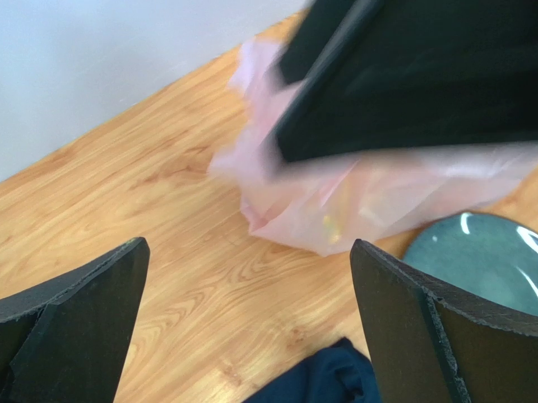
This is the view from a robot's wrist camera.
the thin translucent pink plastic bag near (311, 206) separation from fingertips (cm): 28.6
